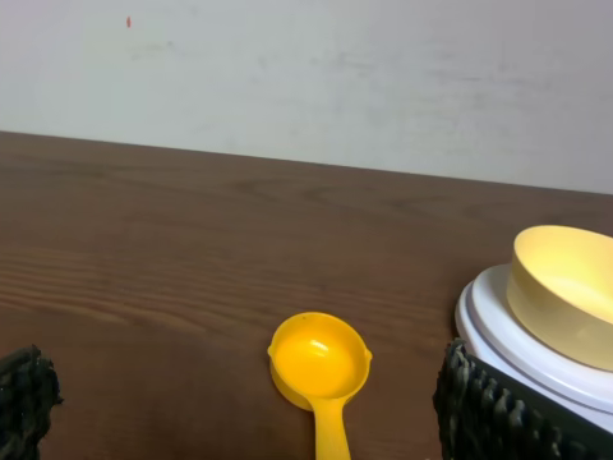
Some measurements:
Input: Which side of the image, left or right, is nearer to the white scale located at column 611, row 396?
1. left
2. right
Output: 2
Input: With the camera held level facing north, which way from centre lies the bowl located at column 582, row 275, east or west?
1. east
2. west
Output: 1
